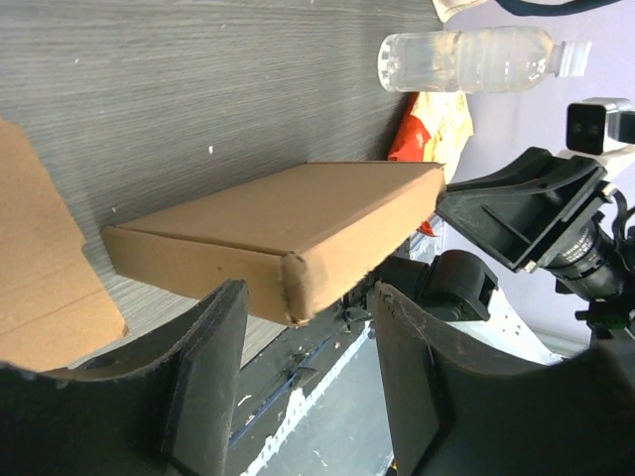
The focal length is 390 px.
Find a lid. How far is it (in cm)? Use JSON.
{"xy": [573, 59], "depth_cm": 36.4}
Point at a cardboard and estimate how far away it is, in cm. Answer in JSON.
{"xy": [301, 232], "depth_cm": 17.1}
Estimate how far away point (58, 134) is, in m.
0.191
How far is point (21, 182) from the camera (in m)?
0.153
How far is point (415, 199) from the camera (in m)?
0.246
